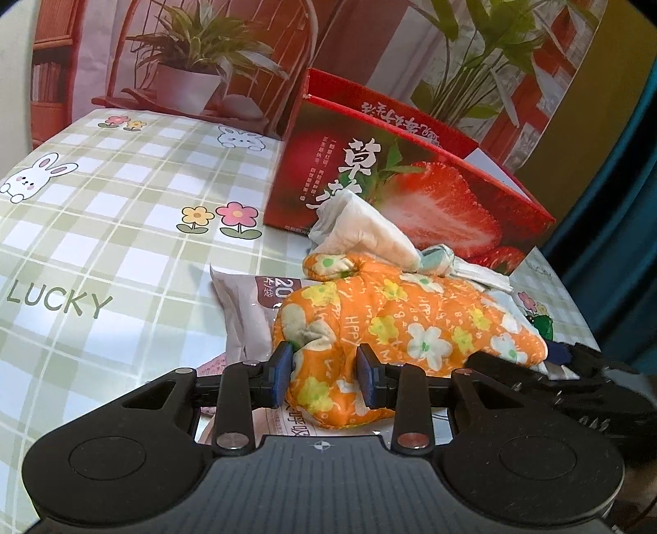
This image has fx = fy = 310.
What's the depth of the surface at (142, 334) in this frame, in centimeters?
16.0 cm

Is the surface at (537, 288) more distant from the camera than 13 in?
yes

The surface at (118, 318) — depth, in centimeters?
16.0 cm

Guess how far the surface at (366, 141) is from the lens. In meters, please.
0.218 m

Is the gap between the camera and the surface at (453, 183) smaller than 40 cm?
yes

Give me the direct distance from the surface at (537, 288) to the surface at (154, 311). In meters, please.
0.536 m

